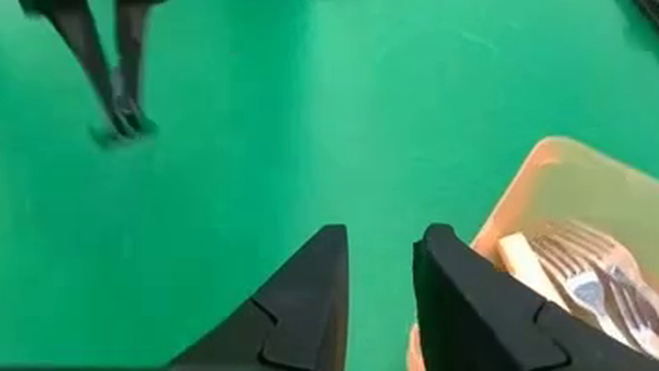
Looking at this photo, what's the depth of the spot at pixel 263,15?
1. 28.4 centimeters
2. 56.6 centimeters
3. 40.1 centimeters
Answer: 2
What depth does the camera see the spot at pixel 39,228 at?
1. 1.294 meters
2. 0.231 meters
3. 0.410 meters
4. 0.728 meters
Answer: 3
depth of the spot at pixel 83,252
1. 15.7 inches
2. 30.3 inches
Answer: 1
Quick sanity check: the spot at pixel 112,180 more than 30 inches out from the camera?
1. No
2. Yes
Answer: 1
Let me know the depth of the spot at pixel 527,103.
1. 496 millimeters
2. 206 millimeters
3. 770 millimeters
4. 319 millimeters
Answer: 1
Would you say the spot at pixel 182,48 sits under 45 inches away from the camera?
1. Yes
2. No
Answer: 1
